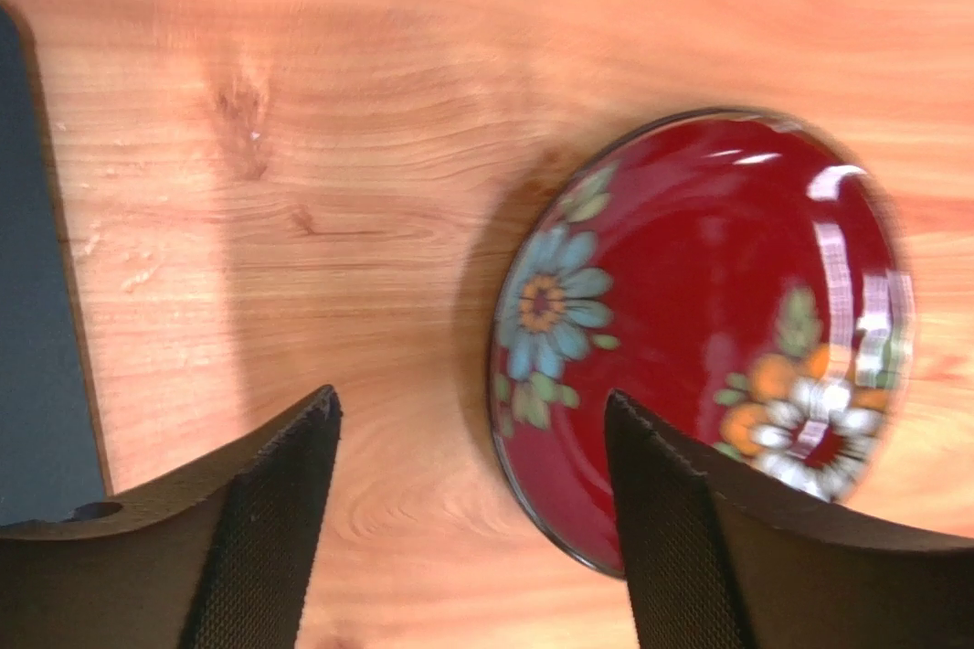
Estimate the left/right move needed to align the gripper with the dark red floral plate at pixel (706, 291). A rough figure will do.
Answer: 3 inches right.
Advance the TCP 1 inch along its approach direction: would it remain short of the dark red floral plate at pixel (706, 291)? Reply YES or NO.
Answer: YES.
